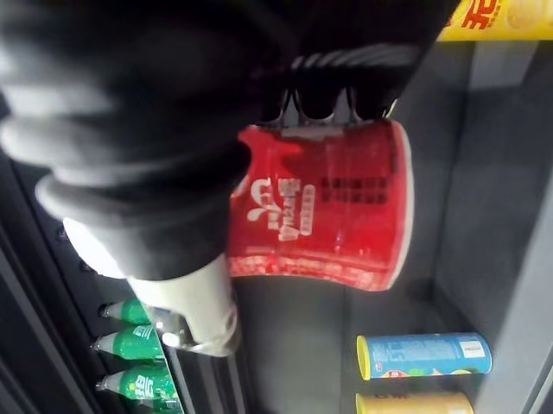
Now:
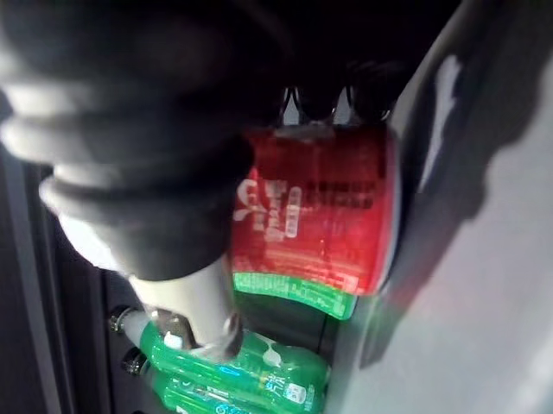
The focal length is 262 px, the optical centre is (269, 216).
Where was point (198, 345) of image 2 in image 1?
on the gripper
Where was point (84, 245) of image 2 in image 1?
on the gripper
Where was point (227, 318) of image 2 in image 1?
on the gripper
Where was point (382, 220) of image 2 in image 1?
moved
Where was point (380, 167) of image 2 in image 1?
moved
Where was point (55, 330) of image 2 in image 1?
[22, 275]
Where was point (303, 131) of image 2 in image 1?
on the gripper
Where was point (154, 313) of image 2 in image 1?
on the gripper
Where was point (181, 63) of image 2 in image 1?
on the gripper
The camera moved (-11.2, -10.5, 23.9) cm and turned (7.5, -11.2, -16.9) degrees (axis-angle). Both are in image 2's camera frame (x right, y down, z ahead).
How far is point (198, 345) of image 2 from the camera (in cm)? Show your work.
Same point in image 1: it moves with the camera, so can't triangulate
Depth by eye ≈ 8.6 cm
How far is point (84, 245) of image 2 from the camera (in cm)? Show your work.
Same point in image 1: it moves with the camera, so can't triangulate
Depth by eye ≈ 8.8 cm
